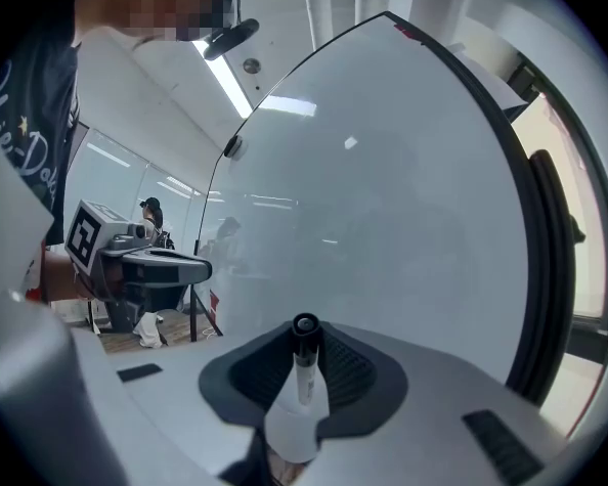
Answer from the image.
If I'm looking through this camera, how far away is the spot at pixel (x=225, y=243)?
18.5 inches
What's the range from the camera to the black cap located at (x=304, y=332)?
3.8 inches
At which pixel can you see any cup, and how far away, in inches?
No cup in view, so I can't say.
